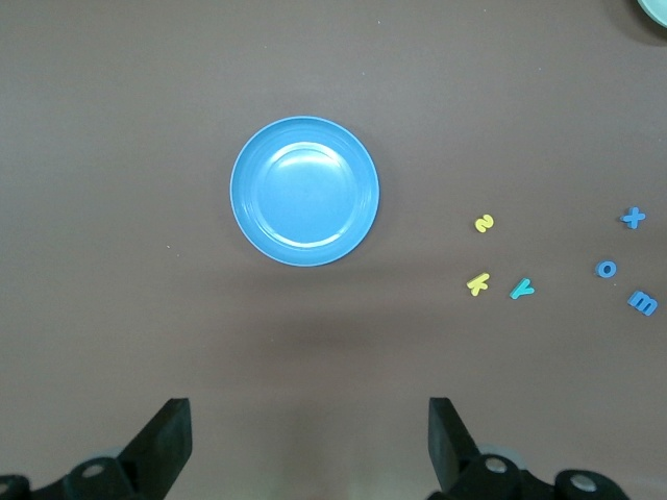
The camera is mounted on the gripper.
What depth does the camera see the point at (417, 25) at in centimetres? Leave out the unit.
Answer: 51.7
Tell me whether the point at (174, 460) is closer to the camera than the point at (486, 29). Yes or no?
Answer: yes
Based on this photo, what's the distance between the point at (417, 25) and the point at (240, 314) in centimetres? Leave out the unit.
Answer: 46.2
Give me the depth of the point at (266, 324). Measure in centimetres. Leave out the unit.
Answer: 59.6
Please report the distance between the lens and the point at (637, 119). Measure in centimetres. Leave out the unit.
Answer: 53.6
